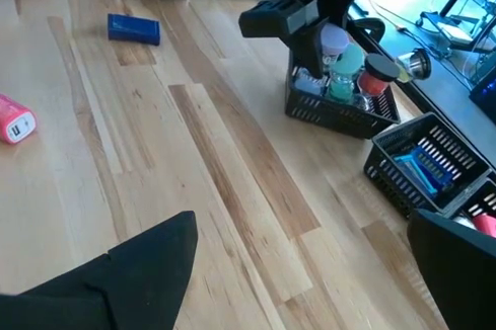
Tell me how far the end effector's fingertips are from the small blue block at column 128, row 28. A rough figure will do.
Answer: The straight-line distance between the gripper tips and the small blue block at column 128, row 28 is 16 in.
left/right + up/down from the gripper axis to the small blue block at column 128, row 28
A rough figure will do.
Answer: To center the small blue block at column 128, row 28 on the tool axis, the gripper moves 8 in left and 3 in up.
